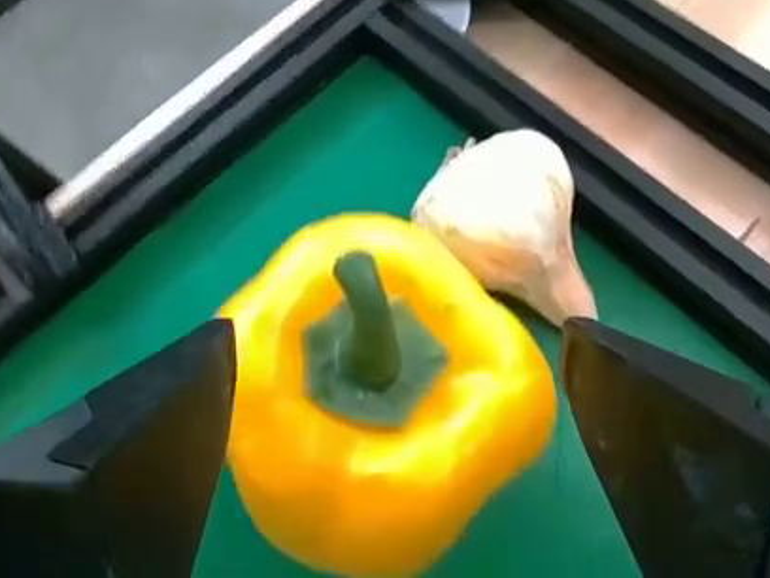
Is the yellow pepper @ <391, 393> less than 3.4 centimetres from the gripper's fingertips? yes
